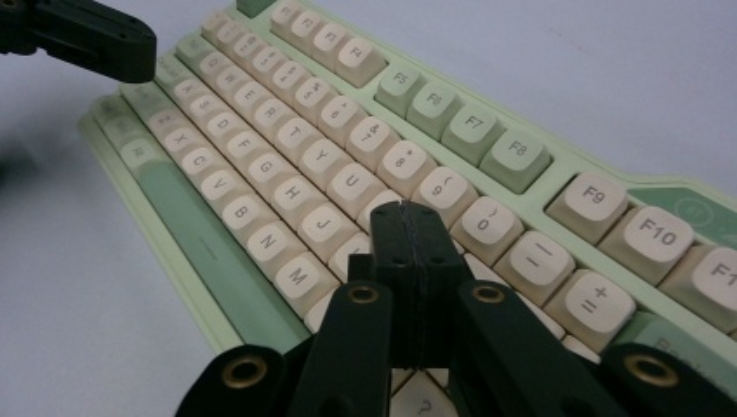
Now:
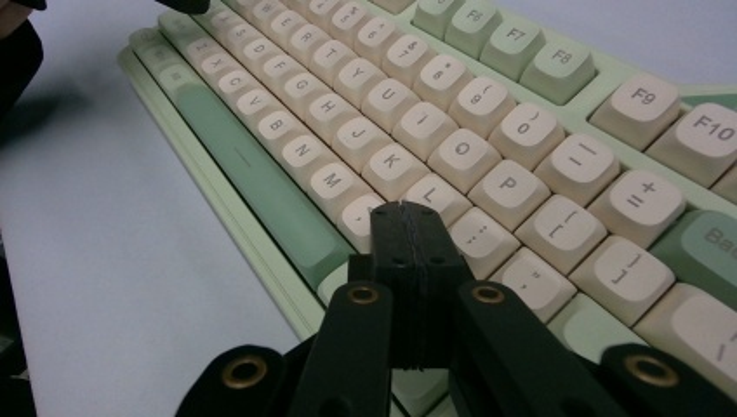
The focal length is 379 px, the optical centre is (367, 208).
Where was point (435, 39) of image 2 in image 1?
[397, 117]
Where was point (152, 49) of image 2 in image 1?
[113, 119]
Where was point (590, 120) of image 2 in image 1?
[546, 211]
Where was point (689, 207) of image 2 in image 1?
[639, 306]
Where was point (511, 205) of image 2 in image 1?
hidden
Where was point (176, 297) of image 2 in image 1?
[145, 390]
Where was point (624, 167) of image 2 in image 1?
[579, 263]
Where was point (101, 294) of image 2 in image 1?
[66, 388]
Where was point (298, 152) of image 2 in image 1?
[263, 243]
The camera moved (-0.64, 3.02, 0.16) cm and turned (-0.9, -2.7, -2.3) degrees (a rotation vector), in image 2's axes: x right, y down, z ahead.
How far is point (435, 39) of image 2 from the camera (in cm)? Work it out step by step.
Match in image 1: (397, 117)
Lens distortion: small
With the camera's turn undone = (397, 117) rotated by (0.9, 2.7, 2.3) degrees = (419, 112)
Shift in y = 112 - 39 = 73 px
Pixels from centre = 112 - 208 = -96 px
Depth = (focal length · move down - pixels from centre · move ahead) / shift = (379 · 3.02 - (-96) · 0.16) / 73 = (1144.58 - (-15.36)) / 73 = 1159.94 / 73 = 15.9 cm
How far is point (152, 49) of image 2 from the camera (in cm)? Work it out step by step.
Match in image 1: (113, 119)
Lens distortion: small
With the camera's turn undone = (113, 119) rotated by (0.9, 2.7, 2.3) degrees = (141, 106)
Shift in y = 106 - 49 = 57 px
Pixels from centre = 106 - 208 = -102 px
Depth = (focal length · move down - pixels from centre · move ahead) / shift = (379 · 3.02 - (-102) · 0.16) / 57 = (1144.58 - (-16.32)) / 57 = 1160.9 / 57 = 20.4 cm
